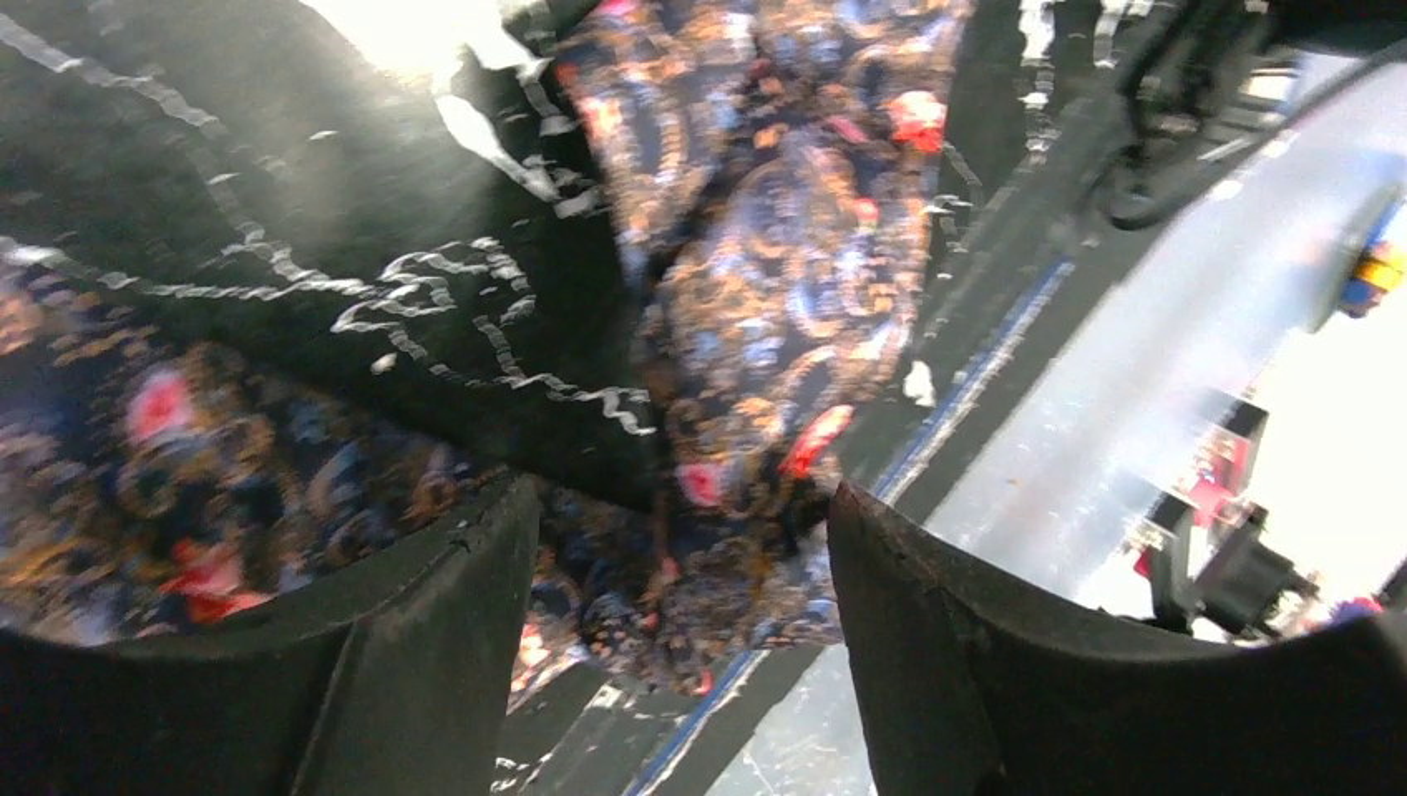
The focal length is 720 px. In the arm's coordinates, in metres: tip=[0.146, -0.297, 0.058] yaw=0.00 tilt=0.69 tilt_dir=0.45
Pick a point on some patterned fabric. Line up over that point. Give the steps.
Patterned fabric: pixel (266, 485)
Going straight down, the gripper lands at: (679, 490)
Gap right in the picture: about -0.068 m
Gap up in the picture: about 0.022 m
Picture right, in the arm's axes = (cos(yaw), sin(yaw)) = (cos(0.00), sin(0.00)) = (1.000, 0.000)
Picture up, in the arm's axes = (-sin(yaw), cos(yaw)) = (0.000, 1.000)
Move = gap right * picture right + gap up * picture up = -0.068 * (1.000, 0.000) + 0.022 * (0.000, 1.000) = (-0.068, 0.022) m
Goal = tip + move = (0.146, -0.297) + (-0.068, 0.022) = (0.078, -0.275) m
Length of the move = sqrt((-0.068)^2 + 0.022^2) = 0.071 m
Lined up to begin with (within 0.02 m)? 0.071 >= 0.02, so no
